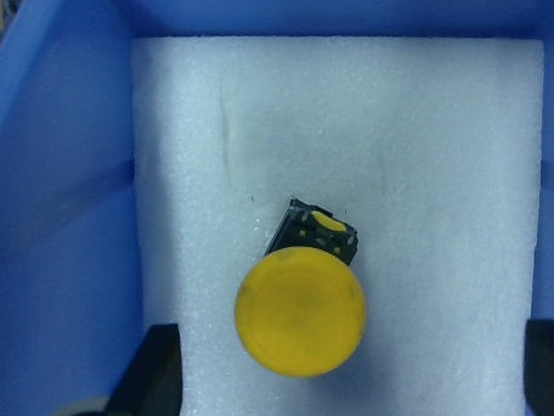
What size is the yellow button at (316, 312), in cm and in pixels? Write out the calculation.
Actual size ≈ 3.8 cm
Edge pixels: (235, 312), (365, 312)
Size in the image = 365 - 235 = 130 px
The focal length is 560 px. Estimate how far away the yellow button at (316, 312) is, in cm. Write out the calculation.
Depth = focal length * actual size / size in the image = 560 * 3.8 / 130 = 16.4 cm
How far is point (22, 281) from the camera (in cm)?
15.5
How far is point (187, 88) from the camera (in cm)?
23.7
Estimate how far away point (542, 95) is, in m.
0.237
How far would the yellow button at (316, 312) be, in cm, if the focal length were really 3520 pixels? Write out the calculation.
Depth = focal length * actual size / size in the image = 3520 * 3.8 / 130 = 102.9 cm
